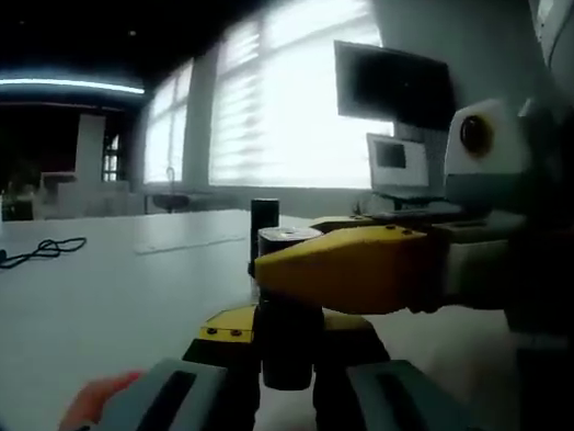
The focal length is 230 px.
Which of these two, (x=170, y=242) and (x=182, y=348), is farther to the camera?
(x=170, y=242)

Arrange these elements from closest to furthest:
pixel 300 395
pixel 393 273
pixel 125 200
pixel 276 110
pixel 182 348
pixel 393 273, pixel 300 395, pixel 182 348, pixel 125 200, pixel 276 110

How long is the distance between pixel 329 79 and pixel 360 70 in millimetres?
609

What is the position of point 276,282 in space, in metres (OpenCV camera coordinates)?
(-0.004, 0.025, 0.084)

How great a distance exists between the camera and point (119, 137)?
3.835m

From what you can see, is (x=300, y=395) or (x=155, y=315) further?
(x=155, y=315)

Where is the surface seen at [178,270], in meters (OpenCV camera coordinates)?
(-0.204, 0.105, 0.395)

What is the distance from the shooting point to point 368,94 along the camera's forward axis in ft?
2.862

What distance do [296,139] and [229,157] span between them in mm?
773

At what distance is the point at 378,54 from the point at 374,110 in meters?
0.301

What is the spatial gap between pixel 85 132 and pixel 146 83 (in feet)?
5.098

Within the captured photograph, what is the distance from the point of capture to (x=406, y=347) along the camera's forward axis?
178 mm

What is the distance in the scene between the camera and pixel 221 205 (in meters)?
2.108

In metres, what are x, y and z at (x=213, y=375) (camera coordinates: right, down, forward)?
(-0.022, 0.051, 0.058)

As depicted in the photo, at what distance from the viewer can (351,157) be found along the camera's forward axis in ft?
4.459

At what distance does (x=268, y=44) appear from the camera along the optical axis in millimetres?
1677

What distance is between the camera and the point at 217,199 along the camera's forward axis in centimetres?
210.1

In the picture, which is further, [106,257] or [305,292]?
[106,257]

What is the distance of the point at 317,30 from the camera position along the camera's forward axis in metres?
1.370

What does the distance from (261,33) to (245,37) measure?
231 millimetres

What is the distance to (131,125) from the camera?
3.759 m

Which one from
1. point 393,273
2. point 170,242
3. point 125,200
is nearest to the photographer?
point 393,273

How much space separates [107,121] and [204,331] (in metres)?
5.200
